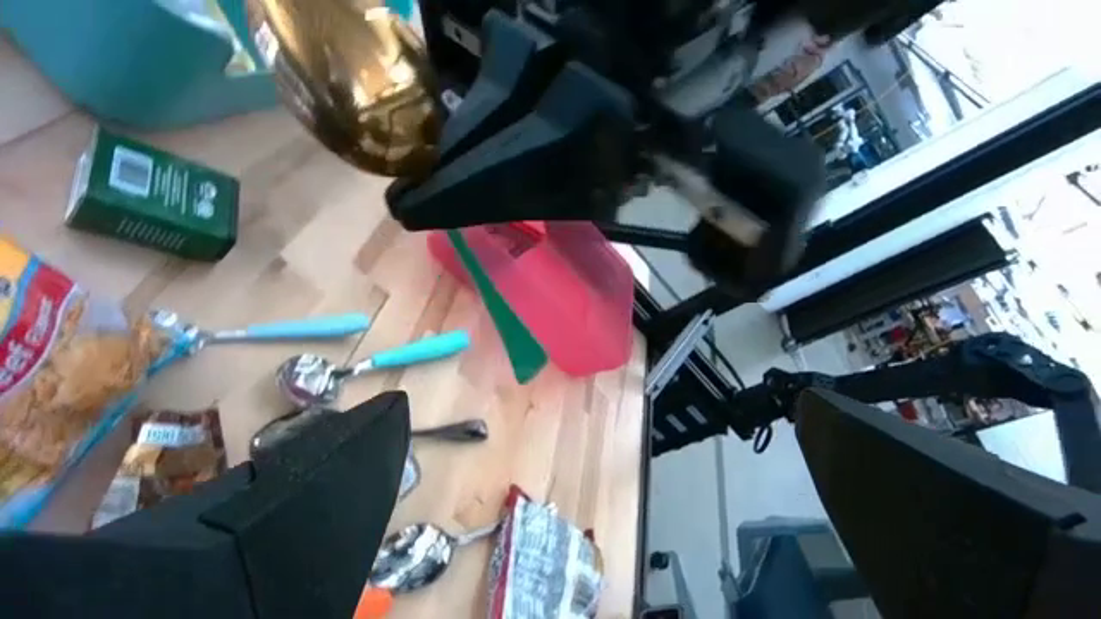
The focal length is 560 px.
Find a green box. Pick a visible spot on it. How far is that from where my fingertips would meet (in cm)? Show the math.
Where the fingertips would meet: pixel (607, 412), depth ≈ 11.0 cm
Green box: pixel (150, 198), depth ≈ 32.8 cm
Forward = object depth − fingertip depth = 32.8 − 11.0 = 21.8 cm
Right of the fingertips ≈ -25.1 cm
Down from the fingertips ≈ -8.8 cm
Straight-line distance = √(forward² + right² + down²) = √(21.8² + (-25.1)² + (-8.8)²) = 34.4 cm
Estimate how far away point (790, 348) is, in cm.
497.5
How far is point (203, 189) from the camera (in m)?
0.358
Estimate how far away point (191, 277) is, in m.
0.358
